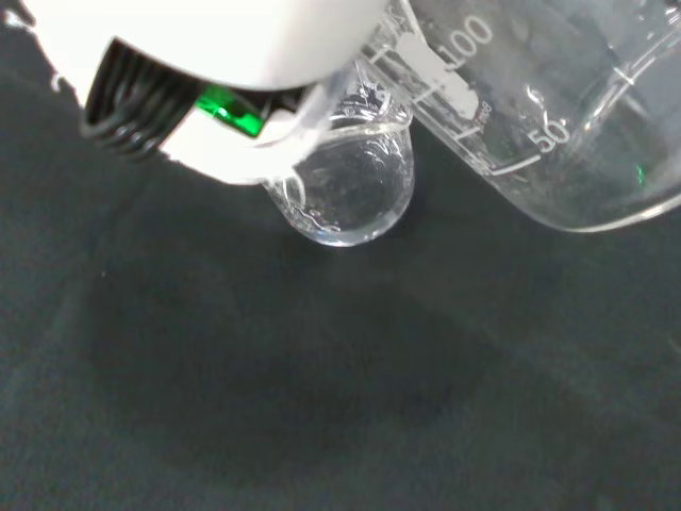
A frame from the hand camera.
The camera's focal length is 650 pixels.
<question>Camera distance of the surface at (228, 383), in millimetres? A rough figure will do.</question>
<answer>281 mm, roughly.</answer>
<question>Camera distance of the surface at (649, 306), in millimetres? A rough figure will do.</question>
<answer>263 mm, roughly.</answer>
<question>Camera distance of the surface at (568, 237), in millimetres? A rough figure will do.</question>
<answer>277 mm, roughly.</answer>
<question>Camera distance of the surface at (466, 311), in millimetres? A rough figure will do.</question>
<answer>274 mm, roughly.</answer>
